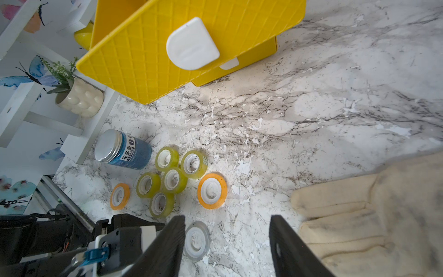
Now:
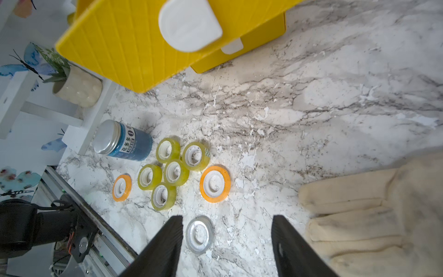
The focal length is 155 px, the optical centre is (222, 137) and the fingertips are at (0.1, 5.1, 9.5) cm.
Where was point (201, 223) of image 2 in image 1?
[198, 230]
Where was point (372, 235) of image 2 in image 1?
[357, 236]
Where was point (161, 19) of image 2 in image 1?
[168, 43]
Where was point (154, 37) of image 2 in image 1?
[161, 57]
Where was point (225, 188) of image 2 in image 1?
[222, 195]
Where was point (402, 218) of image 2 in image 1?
[384, 219]
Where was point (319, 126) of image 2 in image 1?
[308, 136]
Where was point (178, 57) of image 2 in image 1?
[180, 73]
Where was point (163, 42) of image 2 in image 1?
[168, 61]
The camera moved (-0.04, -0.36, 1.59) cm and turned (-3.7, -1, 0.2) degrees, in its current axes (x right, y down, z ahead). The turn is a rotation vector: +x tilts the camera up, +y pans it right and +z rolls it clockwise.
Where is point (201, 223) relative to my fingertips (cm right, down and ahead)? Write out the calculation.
Match in image 1: (198, 230)
Lens distortion: small
With the camera's turn undone = (198, 230) rotated by (3.7, 1, -0.2) degrees = (202, 217)
Disparity in y = 217 - 223 = -6 px, too small to triangulate
Depth ≈ 24.5 cm
Right of the camera ≈ -3.4 cm
Down from the camera ≈ 12.7 cm
Offset = (right, down, depth) - fingertips = (-3.4, 12.7, 24.5) - (0.1, 5.1, 9.5) = (-3.5, 7.6, 15.0) cm
Between the fingers? no
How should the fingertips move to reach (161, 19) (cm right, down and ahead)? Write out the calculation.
Match in image 1: (168, 43)
Lens distortion: small
With the camera's turn undone = (168, 43) rotated by (3.7, 1, -0.2) degrees = (168, 30)
Disparity in y = 30 - 19 = 11 px
Pixels from centre = 30 - 137 = -107 px
Depth = (focal length · move down - pixels from centre · move ahead) / disparity = (155 · (-0.36) - (-107) · 1.59) / 11 = (-55.8 - (-170.13)) / 11 = 114.33 / 11 = 10.4 cm
Right of the camera ≈ -4.1 cm
Down from the camera ≈ -7.4 cm
Offset = (right, down, depth) - fingertips = (-4.1, -7.4, 10.4) - (0.1, 5.1, 9.5) = (-4.2, -12.5, 0.9) cm
Between the fingers? no
